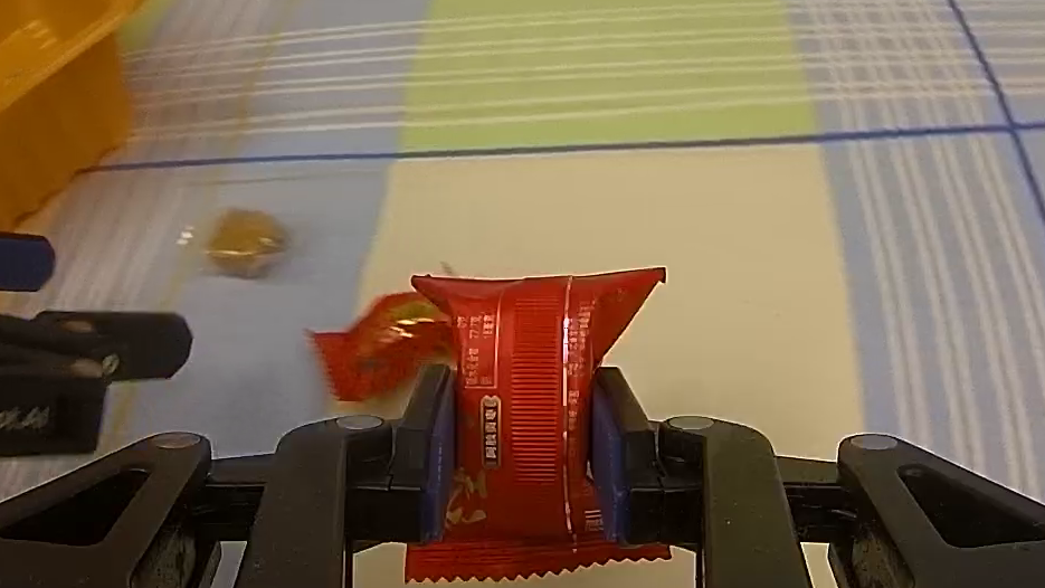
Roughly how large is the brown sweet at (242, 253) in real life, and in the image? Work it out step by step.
Physical span ≈ 2.4 cm
Endpoints: (234, 278), (257, 210)
Apparent span = √((257 − 234)² + (278 − 210)²) = 72 px
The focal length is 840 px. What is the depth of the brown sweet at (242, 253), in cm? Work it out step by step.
Distance from the camera = focal length × physical span / apparent span = 840 × 2.4 / 72 = 28.0 cm
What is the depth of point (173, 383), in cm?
23.9
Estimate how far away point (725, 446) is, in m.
0.088
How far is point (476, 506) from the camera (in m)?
0.126
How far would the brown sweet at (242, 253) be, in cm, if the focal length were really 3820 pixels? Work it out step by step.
Distance from the camera = focal length × physical span / apparent span = 3820 × 2.4 / 72 = 127.3 cm
